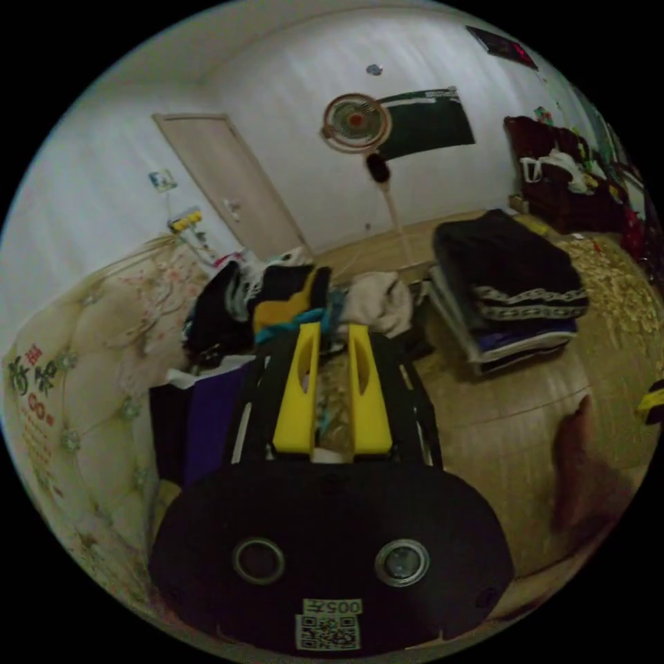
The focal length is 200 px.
Depth-wise, point 224,198 or point 272,274: which comes first? Reply in plain English.
The nearer one is point 272,274.

What's nearer the camera in this picture, point 250,199 or point 206,229? Reply in plain English.
Point 206,229.

Is the gap between the camera and point 269,331 smaller than 2 metres? Reply YES or NO.
YES

Check whether point 198,198 lies at a greater depth than point 373,322. Reply YES or NO.
YES

If you stretched a string from point 373,322 straight to point 198,198, how long would it be? Round it. Reply in plain English.
Close to 2.7 metres.

